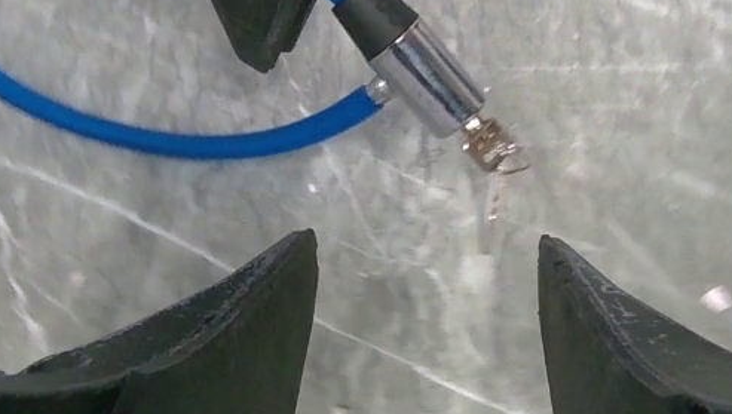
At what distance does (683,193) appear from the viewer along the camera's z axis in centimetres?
27.2

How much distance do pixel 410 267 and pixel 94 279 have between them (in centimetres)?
13.8

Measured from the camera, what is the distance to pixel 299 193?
0.30 meters

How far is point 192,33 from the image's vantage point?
34.8 cm

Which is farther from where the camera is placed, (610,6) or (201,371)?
(610,6)

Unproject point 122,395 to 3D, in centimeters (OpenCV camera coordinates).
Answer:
(-2.3, 1.8, 6.6)

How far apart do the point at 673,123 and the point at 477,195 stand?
0.10 m

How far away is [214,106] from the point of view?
12.89 inches

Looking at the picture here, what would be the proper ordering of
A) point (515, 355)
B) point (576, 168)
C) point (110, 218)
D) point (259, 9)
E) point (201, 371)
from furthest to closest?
point (110, 218)
point (576, 168)
point (515, 355)
point (259, 9)
point (201, 371)

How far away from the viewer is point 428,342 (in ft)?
0.87

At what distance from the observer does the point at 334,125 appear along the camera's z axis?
0.853ft

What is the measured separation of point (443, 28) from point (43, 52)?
210 mm

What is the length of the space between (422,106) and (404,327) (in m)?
0.10

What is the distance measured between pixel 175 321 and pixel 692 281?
0.756ft

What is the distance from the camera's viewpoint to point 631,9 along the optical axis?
1.035 ft

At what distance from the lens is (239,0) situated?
224mm

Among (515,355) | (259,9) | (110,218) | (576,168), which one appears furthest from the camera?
(110,218)

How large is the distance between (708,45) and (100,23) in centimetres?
32.1

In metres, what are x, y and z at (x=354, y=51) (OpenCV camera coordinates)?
(-0.005, -0.080, 0.329)

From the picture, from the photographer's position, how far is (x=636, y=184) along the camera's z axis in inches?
10.93

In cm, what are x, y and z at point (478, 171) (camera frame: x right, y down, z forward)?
(5.2, -1.6, 29.2)

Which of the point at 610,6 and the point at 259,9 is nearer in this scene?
the point at 259,9

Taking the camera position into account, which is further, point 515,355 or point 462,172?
point 462,172
